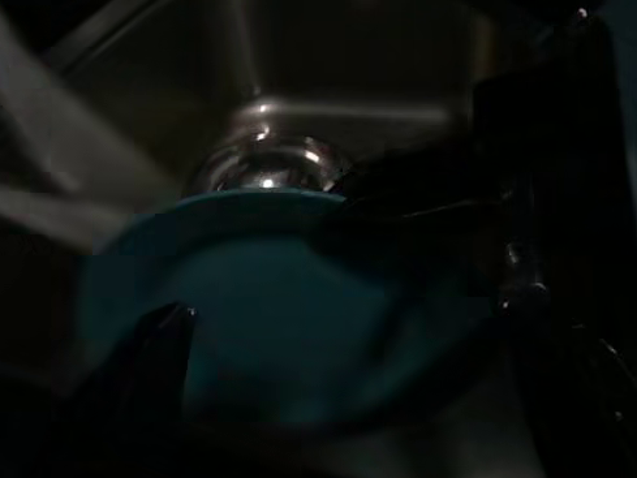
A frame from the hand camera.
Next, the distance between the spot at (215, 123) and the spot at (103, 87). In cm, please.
They're about 14.6 centimeters apart.
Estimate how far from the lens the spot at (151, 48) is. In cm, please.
The camera is 44.3 centimeters from the spot at (151, 48).
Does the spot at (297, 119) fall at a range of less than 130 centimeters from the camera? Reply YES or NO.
YES.
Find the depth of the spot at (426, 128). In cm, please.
The depth is 51.3 centimeters.
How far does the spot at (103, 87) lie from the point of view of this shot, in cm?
Maybe 40.0 centimeters.
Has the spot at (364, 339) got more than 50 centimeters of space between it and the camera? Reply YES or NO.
NO.
